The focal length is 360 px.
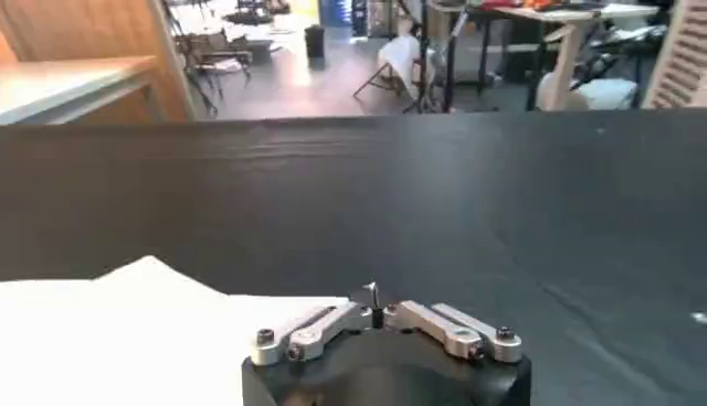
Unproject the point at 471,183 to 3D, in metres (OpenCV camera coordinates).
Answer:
(0.107, -0.022, 0.334)

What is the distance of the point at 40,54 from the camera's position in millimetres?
1216

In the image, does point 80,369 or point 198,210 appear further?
point 198,210

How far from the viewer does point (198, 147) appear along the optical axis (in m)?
0.445

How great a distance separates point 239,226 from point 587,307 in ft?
0.837

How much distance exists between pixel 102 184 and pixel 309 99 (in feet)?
10.478

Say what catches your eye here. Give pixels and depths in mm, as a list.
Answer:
- white fabric (123, 332): 215 mm

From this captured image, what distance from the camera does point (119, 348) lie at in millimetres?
206

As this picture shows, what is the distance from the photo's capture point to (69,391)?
0.187 metres

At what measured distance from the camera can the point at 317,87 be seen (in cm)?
371.0

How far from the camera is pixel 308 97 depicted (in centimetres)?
344.3

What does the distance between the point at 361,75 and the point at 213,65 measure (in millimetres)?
1937

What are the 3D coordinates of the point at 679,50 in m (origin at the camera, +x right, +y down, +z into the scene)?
(0.955, -0.464, 1.051)

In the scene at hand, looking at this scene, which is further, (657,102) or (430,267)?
(657,102)

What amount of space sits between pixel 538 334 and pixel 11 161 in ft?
1.969

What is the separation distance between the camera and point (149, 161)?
16.57 inches

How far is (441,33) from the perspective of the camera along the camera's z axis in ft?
10.530

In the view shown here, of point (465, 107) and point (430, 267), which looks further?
point (465, 107)
